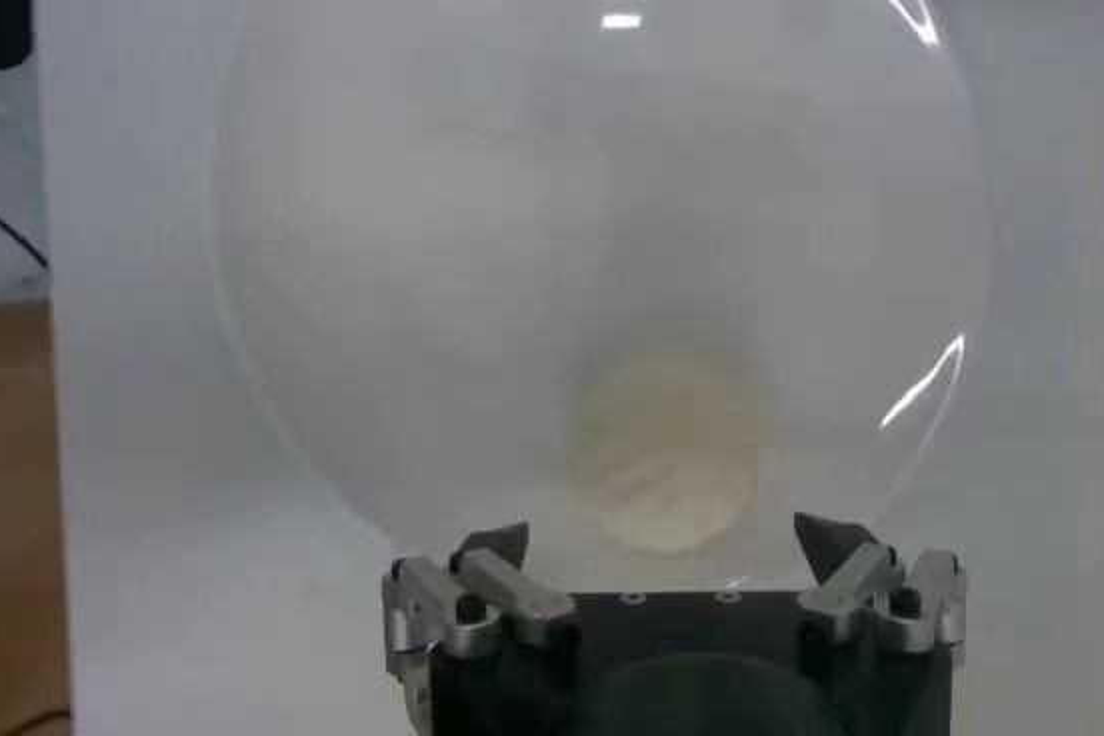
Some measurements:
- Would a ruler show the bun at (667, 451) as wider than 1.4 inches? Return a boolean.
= true
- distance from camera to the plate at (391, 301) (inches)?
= 10
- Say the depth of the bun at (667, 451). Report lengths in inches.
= 11
